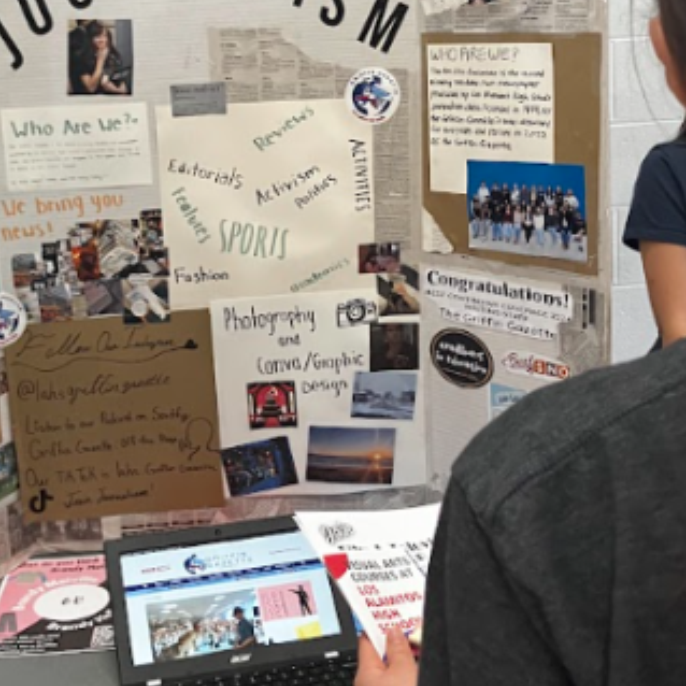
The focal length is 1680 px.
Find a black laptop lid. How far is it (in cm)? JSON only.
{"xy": [222, 601], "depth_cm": 197.6}
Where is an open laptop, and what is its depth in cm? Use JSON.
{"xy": [231, 650], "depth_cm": 190.7}
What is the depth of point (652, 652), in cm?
111.6
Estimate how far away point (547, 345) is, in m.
2.087
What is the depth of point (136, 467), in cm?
222.8
